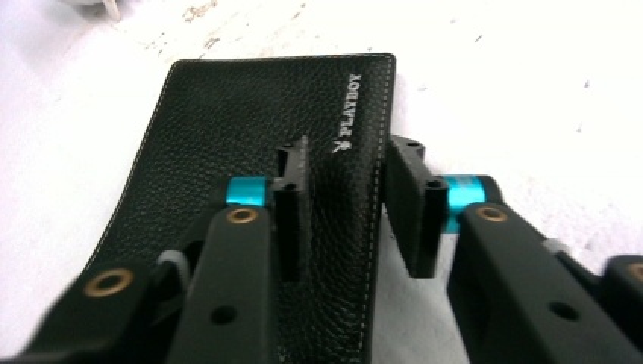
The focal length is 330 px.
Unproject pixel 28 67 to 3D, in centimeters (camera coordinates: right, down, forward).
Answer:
(-17.7, -6.9, 19.8)

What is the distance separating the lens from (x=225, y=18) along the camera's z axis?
17.6cm

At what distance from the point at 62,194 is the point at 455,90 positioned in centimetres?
17.6

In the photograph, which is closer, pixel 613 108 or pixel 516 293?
pixel 516 293

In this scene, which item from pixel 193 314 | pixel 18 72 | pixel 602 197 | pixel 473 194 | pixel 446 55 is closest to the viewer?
pixel 193 314

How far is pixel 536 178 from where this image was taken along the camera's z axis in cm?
10.6

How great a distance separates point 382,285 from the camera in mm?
102

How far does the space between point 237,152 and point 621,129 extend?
0.127 m

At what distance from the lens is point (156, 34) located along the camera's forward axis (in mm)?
184

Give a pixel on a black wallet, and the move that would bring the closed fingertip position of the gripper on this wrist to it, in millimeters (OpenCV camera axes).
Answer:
[250,152], offset (-33, -17, 2)

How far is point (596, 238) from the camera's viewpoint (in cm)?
9.5

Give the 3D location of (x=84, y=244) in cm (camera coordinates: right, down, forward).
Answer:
(-9.8, 2.6, 13.5)

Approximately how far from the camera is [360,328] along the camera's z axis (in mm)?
85

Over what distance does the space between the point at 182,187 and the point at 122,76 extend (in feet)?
0.341

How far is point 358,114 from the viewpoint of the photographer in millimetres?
113

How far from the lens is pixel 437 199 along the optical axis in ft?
0.245

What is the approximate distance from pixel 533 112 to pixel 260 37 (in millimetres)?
125

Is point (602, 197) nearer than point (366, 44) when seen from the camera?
Yes
